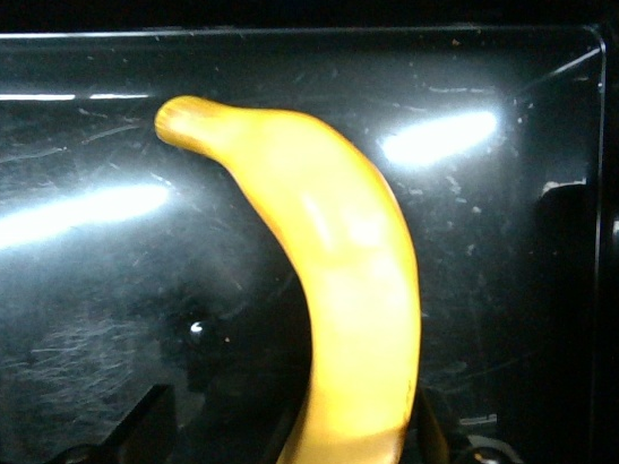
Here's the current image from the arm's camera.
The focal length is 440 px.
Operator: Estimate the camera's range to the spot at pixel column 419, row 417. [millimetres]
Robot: 145 millimetres
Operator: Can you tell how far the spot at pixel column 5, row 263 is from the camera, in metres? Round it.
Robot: 0.16 metres
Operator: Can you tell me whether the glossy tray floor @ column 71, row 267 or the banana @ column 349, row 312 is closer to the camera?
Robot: The banana
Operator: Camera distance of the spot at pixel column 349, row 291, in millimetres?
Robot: 122 millimetres
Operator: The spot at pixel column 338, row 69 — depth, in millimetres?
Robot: 158 millimetres
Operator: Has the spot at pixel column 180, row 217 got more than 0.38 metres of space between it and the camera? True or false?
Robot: False
